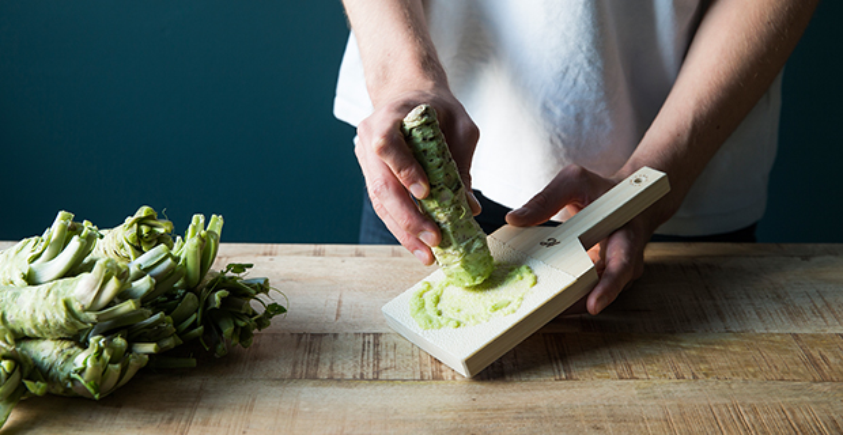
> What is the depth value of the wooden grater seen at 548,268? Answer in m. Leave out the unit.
0.790
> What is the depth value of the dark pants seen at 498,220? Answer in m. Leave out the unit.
1.025
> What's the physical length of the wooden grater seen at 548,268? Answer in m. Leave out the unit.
0.219
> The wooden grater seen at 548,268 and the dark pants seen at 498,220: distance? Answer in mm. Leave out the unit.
238
